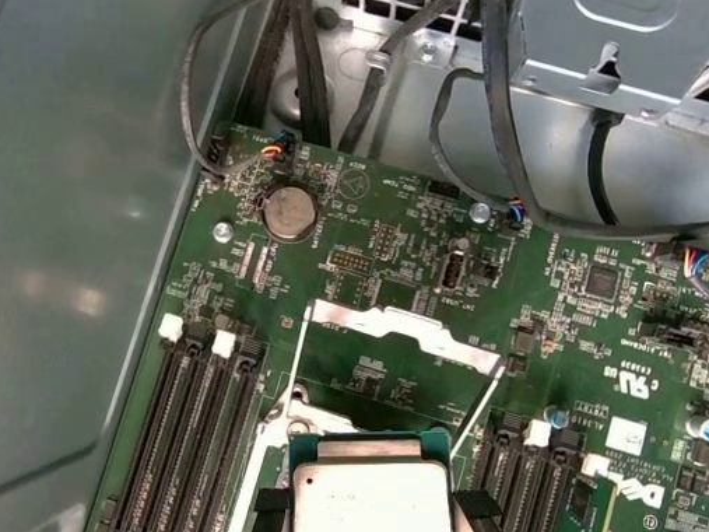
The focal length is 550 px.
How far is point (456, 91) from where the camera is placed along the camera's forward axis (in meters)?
0.24

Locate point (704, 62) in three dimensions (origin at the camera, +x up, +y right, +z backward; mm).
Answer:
(50, 86, -139)

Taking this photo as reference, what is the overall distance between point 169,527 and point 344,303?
107 millimetres

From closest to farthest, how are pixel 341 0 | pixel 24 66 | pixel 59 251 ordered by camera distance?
pixel 24 66, pixel 59 251, pixel 341 0

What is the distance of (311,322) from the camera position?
0.21 m

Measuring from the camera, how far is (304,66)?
0.23 m

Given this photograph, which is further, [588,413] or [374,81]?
[374,81]

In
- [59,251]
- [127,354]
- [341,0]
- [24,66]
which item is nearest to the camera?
[24,66]

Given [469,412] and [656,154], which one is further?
[656,154]

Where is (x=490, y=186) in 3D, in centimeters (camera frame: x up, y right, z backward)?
(3.3, 5.7, -23.4)

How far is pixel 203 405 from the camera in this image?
20.6 centimetres

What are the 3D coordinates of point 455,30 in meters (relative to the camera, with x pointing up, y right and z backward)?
(0.096, 0.041, -0.228)

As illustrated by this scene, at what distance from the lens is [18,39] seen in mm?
106

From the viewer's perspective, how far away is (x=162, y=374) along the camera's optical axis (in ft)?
0.67

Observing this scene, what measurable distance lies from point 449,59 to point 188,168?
12.0 cm

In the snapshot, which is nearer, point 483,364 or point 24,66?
point 24,66

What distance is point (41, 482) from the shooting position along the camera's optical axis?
0.17 meters

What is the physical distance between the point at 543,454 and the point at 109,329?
15.9cm

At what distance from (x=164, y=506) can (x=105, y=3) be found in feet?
0.56

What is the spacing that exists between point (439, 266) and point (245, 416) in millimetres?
94

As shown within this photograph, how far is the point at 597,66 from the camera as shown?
0.457 feet

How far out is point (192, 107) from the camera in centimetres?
20.0

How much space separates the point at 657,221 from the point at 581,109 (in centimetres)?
5.6
